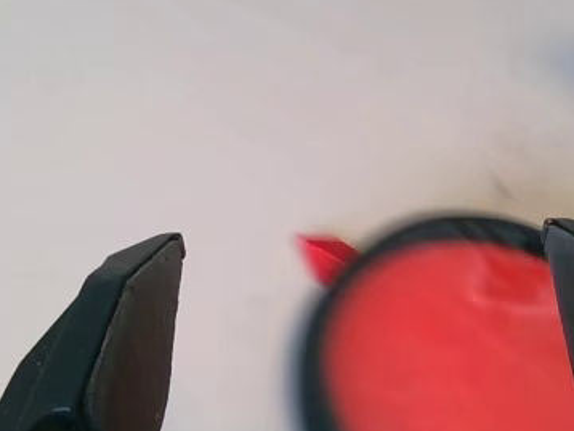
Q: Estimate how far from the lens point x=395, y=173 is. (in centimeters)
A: roughly 37.3 centimeters
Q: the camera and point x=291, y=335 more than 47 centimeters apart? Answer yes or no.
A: no
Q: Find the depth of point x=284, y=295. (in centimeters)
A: roughly 29.2 centimeters
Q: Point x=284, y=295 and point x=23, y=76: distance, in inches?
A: roughly 8.4 inches
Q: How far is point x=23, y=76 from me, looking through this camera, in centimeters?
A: roughly 38.2 centimeters
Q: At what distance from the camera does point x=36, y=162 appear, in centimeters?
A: roughly 33.0 centimeters
